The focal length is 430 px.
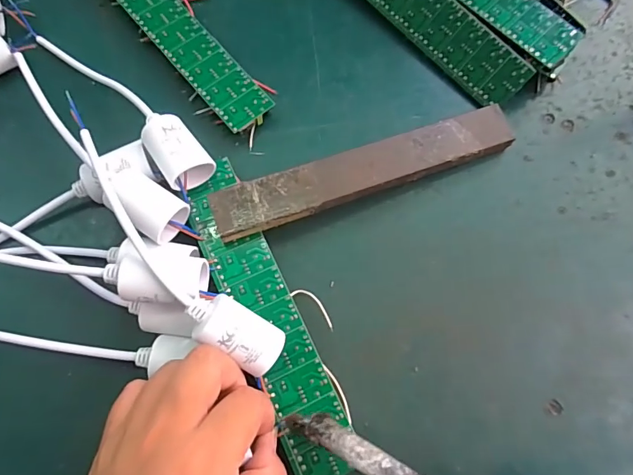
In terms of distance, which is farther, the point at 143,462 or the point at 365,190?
the point at 365,190

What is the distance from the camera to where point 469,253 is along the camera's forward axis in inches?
11.43

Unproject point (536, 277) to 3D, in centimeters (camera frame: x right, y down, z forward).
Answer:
(14.6, 2.6, 28.5)

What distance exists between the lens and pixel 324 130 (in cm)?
31.0

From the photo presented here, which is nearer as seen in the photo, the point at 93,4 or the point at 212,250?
the point at 212,250

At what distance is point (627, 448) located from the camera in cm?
26.0

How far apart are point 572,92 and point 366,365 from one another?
9.91 inches

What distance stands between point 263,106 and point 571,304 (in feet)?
0.80

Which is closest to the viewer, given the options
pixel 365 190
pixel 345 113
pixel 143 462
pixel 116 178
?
pixel 143 462

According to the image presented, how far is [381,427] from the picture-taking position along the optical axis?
0.858 feet

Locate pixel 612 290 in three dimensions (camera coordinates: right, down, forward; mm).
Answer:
(196, 35, 283)

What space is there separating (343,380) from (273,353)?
0.06 m

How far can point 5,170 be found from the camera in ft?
1.10

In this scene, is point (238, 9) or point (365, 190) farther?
point (238, 9)

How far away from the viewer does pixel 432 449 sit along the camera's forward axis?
259 millimetres

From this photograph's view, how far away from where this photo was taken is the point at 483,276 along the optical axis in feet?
0.94

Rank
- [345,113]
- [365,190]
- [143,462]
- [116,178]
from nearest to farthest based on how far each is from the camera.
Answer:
[143,462]
[116,178]
[365,190]
[345,113]

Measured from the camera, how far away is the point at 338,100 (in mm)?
316

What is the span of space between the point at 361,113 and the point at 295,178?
0.270 feet

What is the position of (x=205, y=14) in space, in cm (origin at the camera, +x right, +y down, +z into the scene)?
(-8.5, -17.2, 32.8)

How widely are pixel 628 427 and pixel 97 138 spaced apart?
1.277 ft

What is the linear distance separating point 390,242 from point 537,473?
159mm

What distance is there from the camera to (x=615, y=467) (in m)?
0.26
